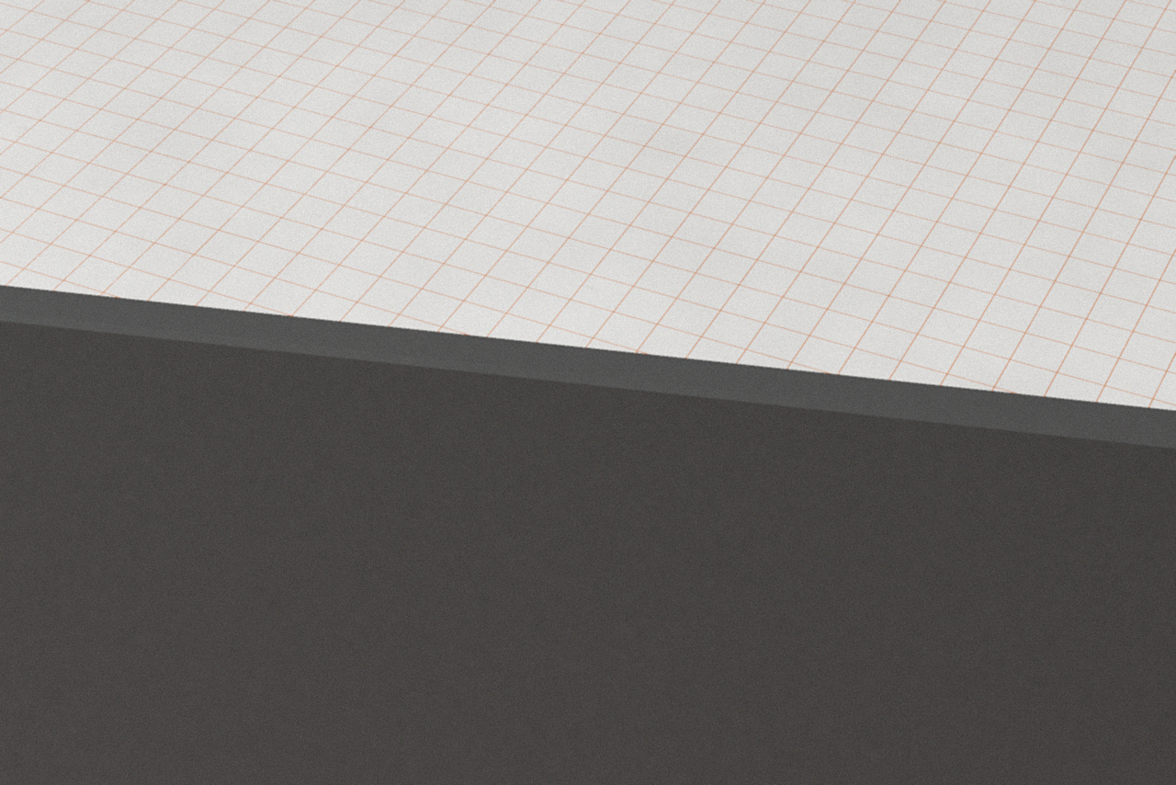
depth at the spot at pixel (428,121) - 87 centimeters
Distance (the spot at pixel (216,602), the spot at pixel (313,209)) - 38 centimeters
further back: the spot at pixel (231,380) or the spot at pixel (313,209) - the spot at pixel (313,209)
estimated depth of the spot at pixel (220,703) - 48 centimeters
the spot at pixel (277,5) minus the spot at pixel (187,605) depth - 47 centimeters
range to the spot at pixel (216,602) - 46 centimeters
